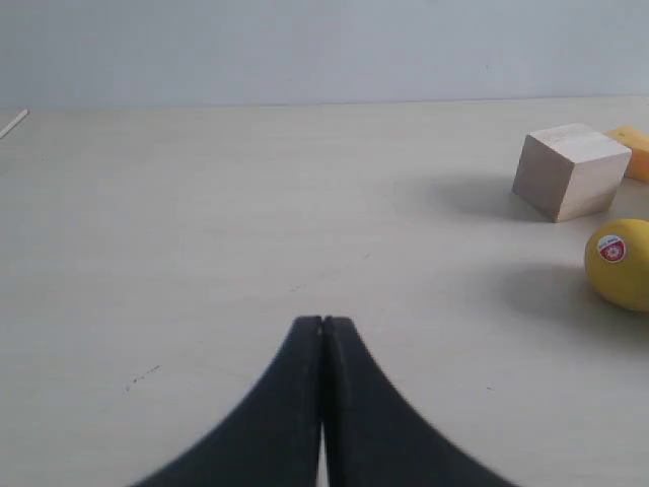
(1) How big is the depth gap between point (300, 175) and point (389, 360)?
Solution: Point (300, 175) is more remote from the camera than point (389, 360) by 20.4 centimetres.
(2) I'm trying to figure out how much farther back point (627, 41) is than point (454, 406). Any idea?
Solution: With point (454, 406) set to zero depth, point (627, 41) sits at 35.1 centimetres.
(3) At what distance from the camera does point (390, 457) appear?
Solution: The distance from the camera to point (390, 457) is 6.5 centimetres.
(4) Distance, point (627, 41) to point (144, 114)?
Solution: The vector from point (627, 41) to point (144, 114) has a length of 62.8 centimetres.
